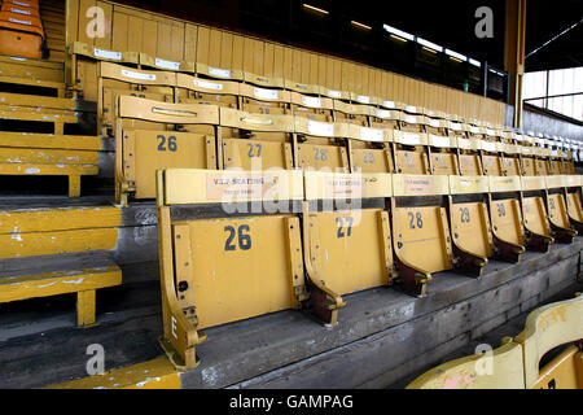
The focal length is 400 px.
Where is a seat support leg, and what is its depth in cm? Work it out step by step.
Position in the image: (86, 308)
Edge pixels: (84, 326), (86, 291)
Apparent size = √((86 − 84)² + (326 − 291)²) = 35 px
Real size ≈ 12.8 cm
Distance from the camera = focal length × real size ÷ apparent size = 400 × 12.8 ÷ 35 = 146.3 cm
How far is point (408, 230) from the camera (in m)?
2.176
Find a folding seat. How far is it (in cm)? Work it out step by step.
Position in the image: (227, 252)
Edge pixels: (183, 368), (263, 171)
Apparent size = √((263 − 183)² + (368 − 171)²) = 213 px
Real size ≈ 81.2 cm
Distance from the camera = focal length × real size ÷ apparent size = 400 × 81.2 ÷ 213 = 152.5 cm
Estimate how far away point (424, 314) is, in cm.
184.4
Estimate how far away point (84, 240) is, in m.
1.814
